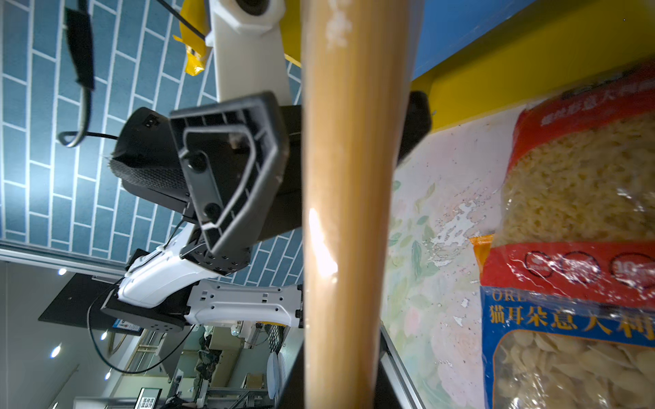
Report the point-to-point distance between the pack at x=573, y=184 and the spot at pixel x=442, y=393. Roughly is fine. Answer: Around 280 millimetres
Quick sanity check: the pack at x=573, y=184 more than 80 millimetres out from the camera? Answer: Yep
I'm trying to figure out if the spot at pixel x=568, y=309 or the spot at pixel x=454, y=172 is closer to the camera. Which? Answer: The spot at pixel x=568, y=309
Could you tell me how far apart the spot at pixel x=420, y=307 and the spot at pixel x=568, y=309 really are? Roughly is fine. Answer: Around 214 millimetres
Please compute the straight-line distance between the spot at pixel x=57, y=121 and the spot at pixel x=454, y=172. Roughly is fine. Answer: Around 809 millimetres
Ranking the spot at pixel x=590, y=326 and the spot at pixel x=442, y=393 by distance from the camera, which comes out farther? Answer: The spot at pixel x=442, y=393
